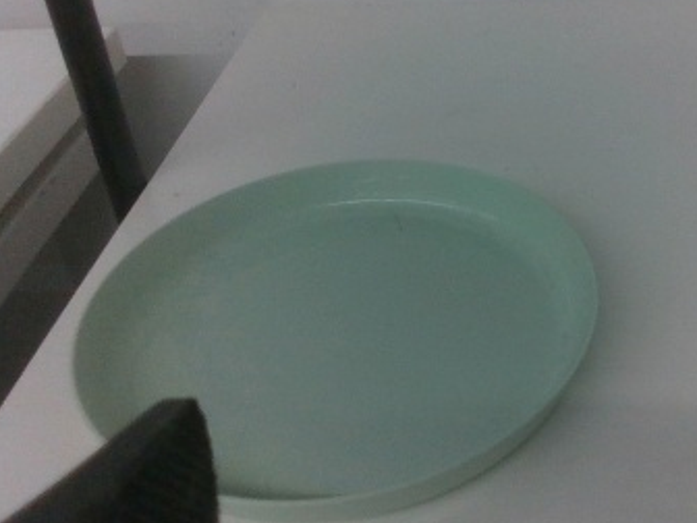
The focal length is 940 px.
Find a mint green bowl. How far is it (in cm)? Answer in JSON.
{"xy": [359, 304], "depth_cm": 36.6}
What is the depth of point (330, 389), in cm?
32.6
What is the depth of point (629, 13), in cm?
60.9
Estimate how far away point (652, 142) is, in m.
0.47
